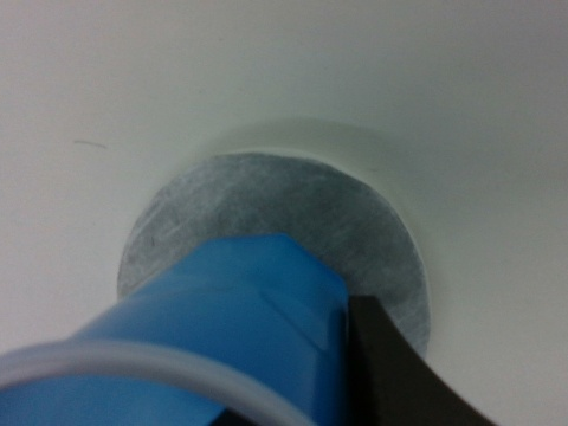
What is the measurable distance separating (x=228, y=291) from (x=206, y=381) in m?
0.022

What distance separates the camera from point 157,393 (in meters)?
0.119

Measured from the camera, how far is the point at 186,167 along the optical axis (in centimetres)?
13.6

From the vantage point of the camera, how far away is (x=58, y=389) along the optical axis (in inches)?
5.37

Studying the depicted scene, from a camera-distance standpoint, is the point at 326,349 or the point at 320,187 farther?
the point at 320,187

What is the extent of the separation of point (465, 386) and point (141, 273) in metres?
0.084

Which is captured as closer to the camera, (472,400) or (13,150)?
(472,400)

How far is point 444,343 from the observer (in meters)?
0.127

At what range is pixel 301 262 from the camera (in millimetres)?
129

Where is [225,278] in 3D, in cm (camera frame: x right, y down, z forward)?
(-1.3, 1.5, 12.4)

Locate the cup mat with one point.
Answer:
(380, 256)

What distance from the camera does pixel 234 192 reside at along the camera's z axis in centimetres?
13.2

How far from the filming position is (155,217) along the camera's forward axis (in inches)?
5.37

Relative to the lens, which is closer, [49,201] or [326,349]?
[326,349]

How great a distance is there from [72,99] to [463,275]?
4.24 inches

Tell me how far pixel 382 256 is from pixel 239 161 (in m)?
0.042

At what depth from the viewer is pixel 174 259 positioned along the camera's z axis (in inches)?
5.36

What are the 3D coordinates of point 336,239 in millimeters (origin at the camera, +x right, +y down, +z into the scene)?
(13, 6, 129)
